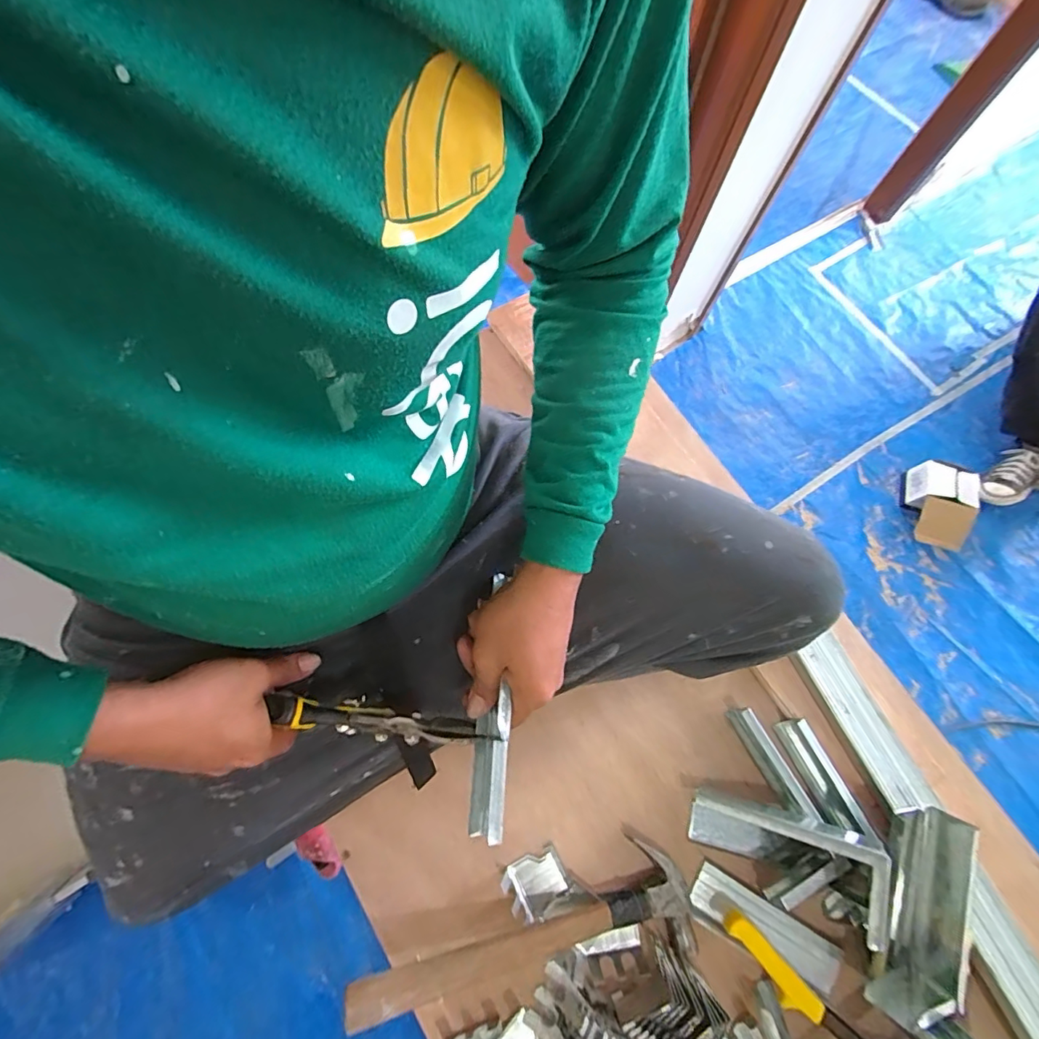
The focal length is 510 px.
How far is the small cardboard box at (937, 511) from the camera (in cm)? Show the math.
Endpoints: (943, 462), (943, 549)
Actual size ≈ 23.1 cm
Size in the image = 549 - 462 = 87 px
Distance = focal length · actual size / size in the image = 510 · 23.1 / 87 = 135.4 cm
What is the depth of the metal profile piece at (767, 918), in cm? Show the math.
Endpoints: (693, 882), (838, 978)
Actual size ≈ 16.9 cm
Size in the image = √((838 - 693)² + (978 - 882)²) = 174 px
Distance = focal length · actual size / size in the image = 510 · 16.9 / 174 = 49.5 cm
